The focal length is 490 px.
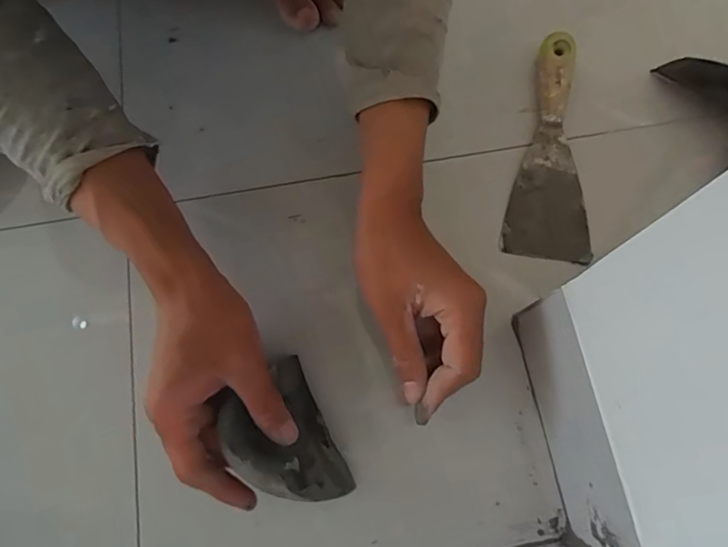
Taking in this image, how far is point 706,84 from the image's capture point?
16.68 inches

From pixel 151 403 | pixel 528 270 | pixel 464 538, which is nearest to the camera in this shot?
pixel 151 403

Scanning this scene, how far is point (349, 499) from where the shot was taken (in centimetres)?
35.0

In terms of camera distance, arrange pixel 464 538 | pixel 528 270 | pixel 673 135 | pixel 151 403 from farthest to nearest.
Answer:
pixel 673 135 > pixel 528 270 > pixel 464 538 > pixel 151 403

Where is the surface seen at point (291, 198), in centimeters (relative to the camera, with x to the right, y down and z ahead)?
(-6.0, -6.3, 41.2)

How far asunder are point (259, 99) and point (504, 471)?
0.391 m

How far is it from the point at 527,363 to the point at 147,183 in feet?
0.976

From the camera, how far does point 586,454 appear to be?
29.4 cm

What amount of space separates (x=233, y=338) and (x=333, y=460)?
10.9 centimetres

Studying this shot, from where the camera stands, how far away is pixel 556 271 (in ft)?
1.296

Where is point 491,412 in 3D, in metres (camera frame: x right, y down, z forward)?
(0.095, 0.104, 0.369)

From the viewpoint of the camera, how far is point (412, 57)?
1.081 feet

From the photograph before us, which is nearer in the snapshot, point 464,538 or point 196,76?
point 464,538

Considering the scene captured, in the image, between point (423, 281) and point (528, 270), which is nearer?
point (423, 281)

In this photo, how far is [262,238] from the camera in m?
0.401

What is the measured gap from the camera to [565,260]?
395 millimetres

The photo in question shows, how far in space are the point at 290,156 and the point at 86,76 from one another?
19.8cm

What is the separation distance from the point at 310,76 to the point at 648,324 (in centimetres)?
37.9

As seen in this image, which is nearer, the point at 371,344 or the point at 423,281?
the point at 423,281

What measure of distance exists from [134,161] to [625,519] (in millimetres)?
359

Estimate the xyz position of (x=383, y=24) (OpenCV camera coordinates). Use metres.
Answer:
(0.013, -0.163, 0.322)

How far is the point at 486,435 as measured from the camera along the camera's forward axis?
0.364 metres

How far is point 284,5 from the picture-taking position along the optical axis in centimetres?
45.8
